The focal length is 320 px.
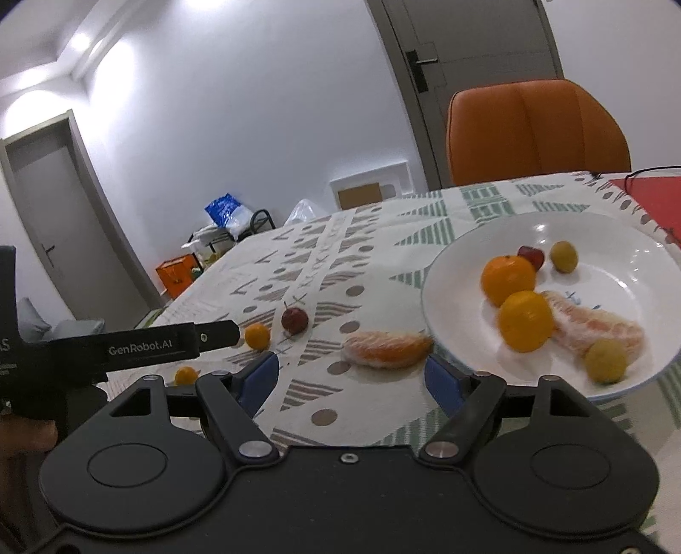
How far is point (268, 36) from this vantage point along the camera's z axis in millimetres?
1361

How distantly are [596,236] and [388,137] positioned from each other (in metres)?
1.557

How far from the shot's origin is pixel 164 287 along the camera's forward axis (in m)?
2.607

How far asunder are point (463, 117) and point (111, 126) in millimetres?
2748

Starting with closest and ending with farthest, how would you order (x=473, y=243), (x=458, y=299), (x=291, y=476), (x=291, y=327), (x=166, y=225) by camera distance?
1. (x=291, y=476)
2. (x=458, y=299)
3. (x=473, y=243)
4. (x=291, y=327)
5. (x=166, y=225)

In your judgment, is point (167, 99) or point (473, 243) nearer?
point (473, 243)

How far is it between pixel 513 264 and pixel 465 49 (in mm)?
1592

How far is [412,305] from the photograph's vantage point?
280 mm

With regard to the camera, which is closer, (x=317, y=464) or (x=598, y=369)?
(x=317, y=464)

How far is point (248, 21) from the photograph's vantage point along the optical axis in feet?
4.318

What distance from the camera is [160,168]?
200.2 cm

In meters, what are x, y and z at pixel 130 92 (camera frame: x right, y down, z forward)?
(-1.682, -1.449, 1.672)

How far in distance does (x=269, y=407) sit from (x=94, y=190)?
2.842 m

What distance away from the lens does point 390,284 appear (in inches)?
12.34

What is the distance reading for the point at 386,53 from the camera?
52.20 inches

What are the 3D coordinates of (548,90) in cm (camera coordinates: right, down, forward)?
(49.7, -47.6, 57.0)

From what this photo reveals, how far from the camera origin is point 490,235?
271 millimetres
